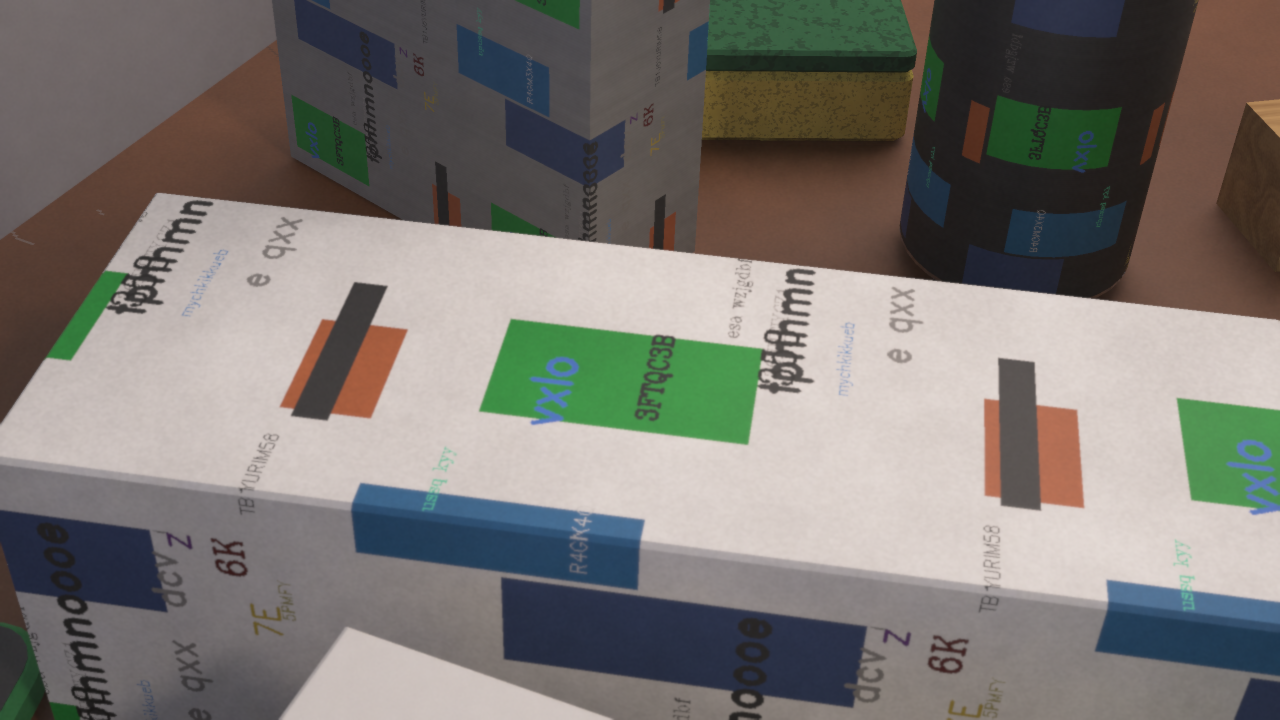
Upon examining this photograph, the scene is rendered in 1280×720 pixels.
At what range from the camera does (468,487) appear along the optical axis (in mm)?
236

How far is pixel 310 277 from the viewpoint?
27.2 centimetres

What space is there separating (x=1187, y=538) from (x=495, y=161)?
0.593 ft

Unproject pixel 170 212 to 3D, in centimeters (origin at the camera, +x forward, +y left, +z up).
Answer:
(28.5, 8.0, 2.5)

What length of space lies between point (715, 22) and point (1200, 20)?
15.8 centimetres

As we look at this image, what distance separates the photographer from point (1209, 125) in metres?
0.44

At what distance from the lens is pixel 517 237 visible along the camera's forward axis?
282 millimetres

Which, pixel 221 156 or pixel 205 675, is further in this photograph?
pixel 221 156

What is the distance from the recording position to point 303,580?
0.24 meters

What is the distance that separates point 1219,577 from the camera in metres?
0.23

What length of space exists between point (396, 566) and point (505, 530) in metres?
0.02

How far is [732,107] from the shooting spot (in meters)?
0.42

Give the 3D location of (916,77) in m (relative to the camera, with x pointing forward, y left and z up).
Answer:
(0.456, -0.075, 0.077)

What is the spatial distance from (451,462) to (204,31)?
0.79 metres

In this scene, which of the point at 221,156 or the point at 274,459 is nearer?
the point at 274,459

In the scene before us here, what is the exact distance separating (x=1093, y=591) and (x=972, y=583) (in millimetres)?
16

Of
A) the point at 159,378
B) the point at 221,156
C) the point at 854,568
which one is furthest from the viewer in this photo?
the point at 221,156

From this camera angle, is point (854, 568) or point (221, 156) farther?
point (221, 156)

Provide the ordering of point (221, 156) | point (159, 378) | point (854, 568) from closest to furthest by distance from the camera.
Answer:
point (854, 568)
point (159, 378)
point (221, 156)

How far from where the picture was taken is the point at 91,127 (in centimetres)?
90.9

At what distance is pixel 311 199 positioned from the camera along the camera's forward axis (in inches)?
15.87

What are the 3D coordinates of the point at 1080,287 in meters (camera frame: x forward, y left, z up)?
(0.370, -0.097, 0.016)

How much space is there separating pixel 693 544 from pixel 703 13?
155 mm
